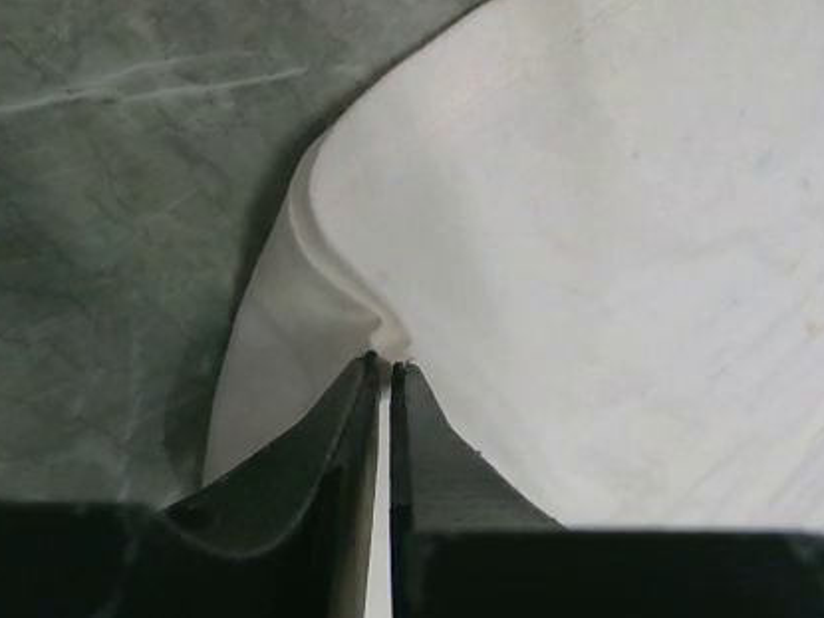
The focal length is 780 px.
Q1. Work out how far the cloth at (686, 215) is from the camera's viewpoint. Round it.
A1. The cloth at (686, 215) sits about 25 cm away.

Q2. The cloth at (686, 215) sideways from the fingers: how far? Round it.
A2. About 9 cm right.

